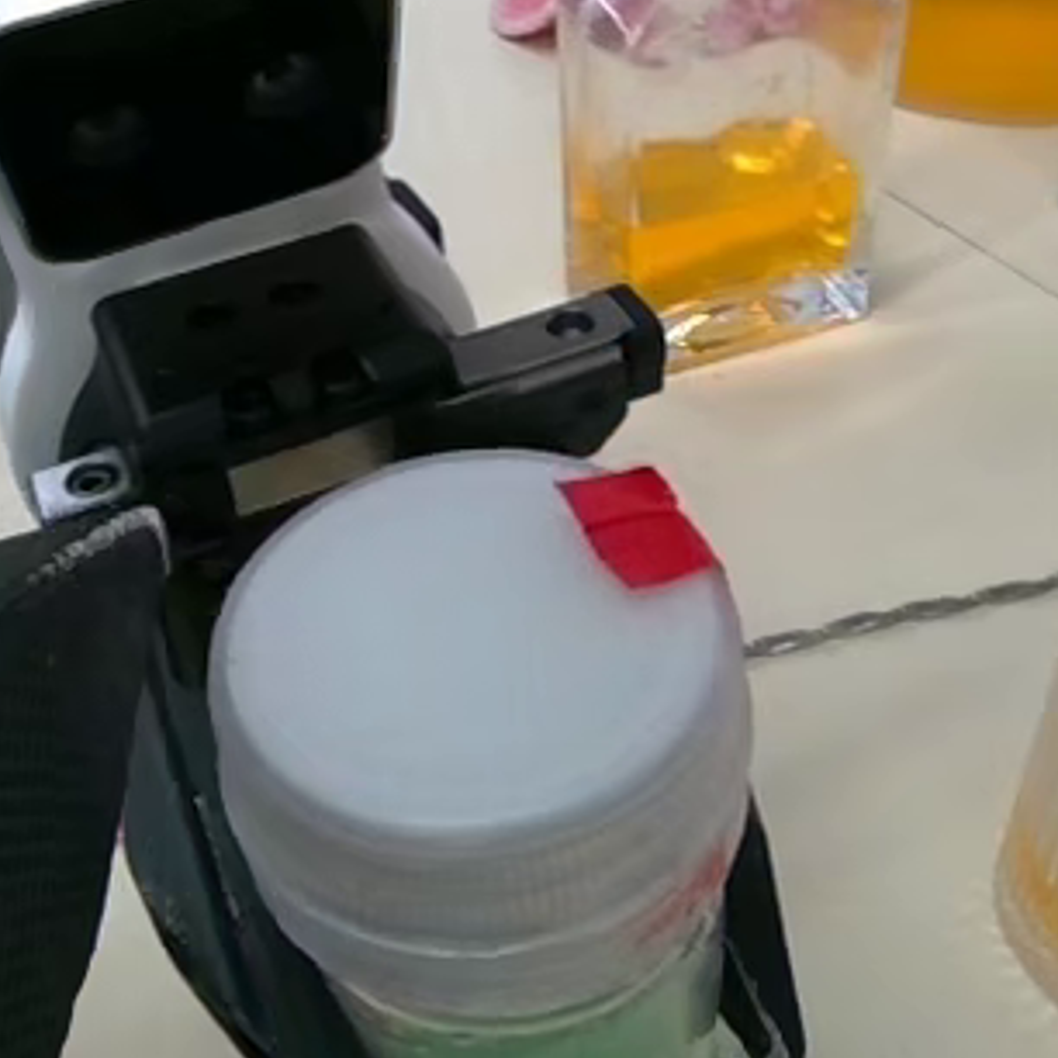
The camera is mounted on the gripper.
1. How wide is the white cap @ column 485, row 745 from the gripper's point of view (cm)?
about 3.9 cm
2. Estimate the camera's range to the white cap @ column 485, row 745. Report lengths in cm.
about 9.6 cm
